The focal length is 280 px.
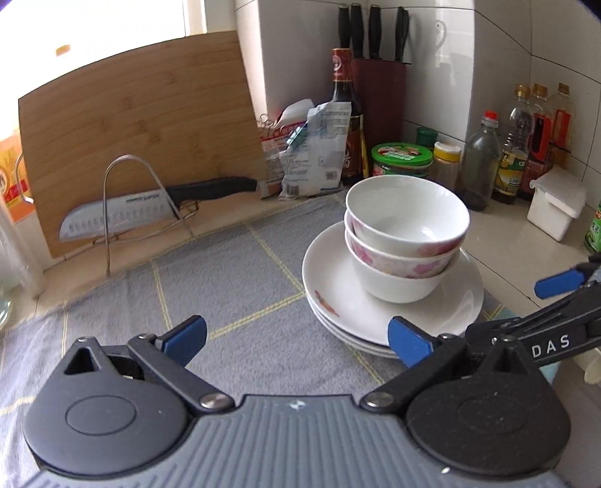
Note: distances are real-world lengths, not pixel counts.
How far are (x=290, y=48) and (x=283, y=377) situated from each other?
507 mm

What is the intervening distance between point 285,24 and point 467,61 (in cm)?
31.9

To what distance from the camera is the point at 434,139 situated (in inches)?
16.68

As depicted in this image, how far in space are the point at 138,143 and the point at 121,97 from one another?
0.074 metres

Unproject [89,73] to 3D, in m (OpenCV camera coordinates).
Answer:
(-0.285, -0.245, 0.244)

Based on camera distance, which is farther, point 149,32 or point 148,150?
point 149,32

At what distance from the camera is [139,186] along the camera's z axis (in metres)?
0.325

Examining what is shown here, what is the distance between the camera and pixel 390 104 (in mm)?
443

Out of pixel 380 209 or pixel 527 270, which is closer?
pixel 380 209

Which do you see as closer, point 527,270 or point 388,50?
point 527,270

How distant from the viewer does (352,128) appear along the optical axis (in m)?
0.425

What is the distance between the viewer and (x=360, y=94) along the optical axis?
1.372 feet

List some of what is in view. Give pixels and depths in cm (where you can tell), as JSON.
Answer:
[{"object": "knife block", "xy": [379, 86], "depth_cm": 41.7}, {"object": "white box", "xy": [556, 206]}, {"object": "grey checked mat", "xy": [225, 282], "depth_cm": 32.2}, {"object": "bamboo cutting board", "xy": [132, 124], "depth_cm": 30.1}, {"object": "green-lidded jar", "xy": [401, 158], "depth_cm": 39.4}]

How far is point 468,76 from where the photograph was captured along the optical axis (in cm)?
33.1

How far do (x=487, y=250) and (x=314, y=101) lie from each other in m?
0.403

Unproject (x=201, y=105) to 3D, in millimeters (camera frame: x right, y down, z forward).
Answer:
(-135, -207, 341)

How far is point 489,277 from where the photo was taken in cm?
29.8

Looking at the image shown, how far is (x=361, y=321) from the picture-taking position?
9.66 inches
